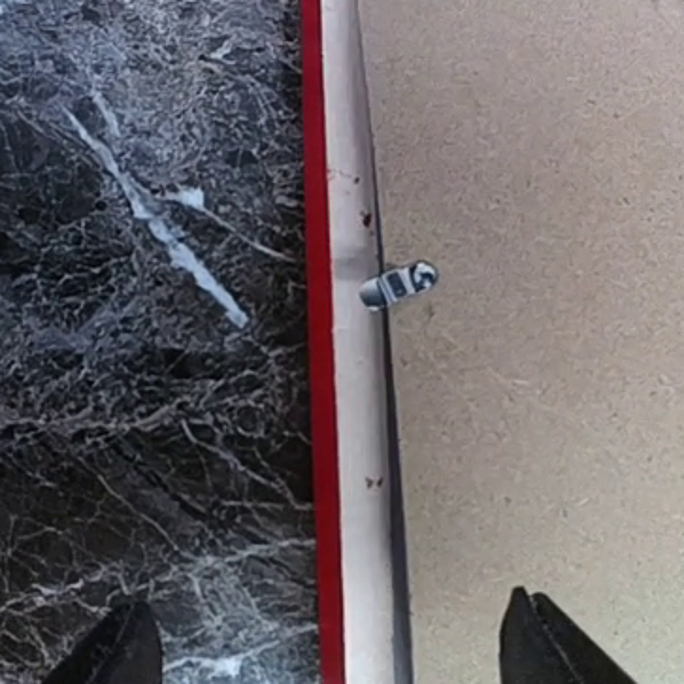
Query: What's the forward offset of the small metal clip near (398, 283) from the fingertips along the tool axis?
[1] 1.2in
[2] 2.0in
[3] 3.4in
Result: 3
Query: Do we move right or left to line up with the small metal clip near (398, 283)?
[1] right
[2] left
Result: 1
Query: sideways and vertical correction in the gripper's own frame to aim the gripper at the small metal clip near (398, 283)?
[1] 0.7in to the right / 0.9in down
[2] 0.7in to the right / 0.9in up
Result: 2
